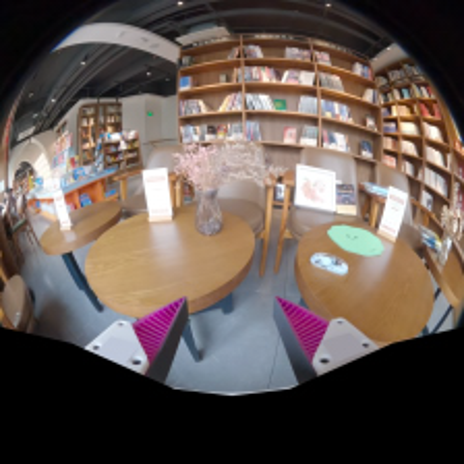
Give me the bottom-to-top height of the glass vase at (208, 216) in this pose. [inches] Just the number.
5.4
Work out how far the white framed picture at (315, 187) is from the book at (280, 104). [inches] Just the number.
56.1
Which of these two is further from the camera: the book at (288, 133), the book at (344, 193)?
book at (288, 133)
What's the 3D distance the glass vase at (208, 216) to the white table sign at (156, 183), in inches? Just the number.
10.9
